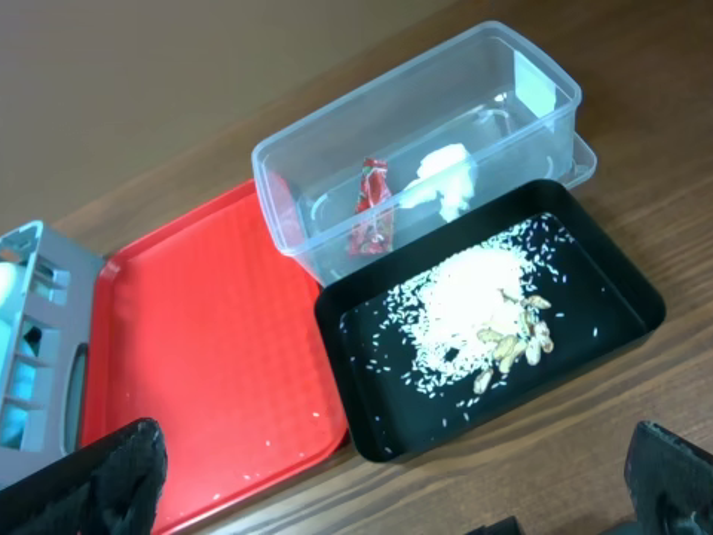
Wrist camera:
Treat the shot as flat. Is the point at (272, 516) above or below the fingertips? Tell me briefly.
The point at (272, 516) appears below the fingertips in the shot.
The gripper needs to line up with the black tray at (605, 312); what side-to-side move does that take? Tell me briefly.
Around 178 millimeters right.
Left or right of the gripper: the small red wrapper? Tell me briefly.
Looks like left.
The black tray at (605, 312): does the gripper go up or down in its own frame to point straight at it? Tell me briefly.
Go down.
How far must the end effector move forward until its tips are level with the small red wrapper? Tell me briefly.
356 millimeters forward.
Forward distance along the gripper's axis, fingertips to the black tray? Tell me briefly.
Estimated 288 millimeters.
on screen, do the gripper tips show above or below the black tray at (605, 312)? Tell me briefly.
In the picture, the gripper tips are below the black tray at (605, 312).
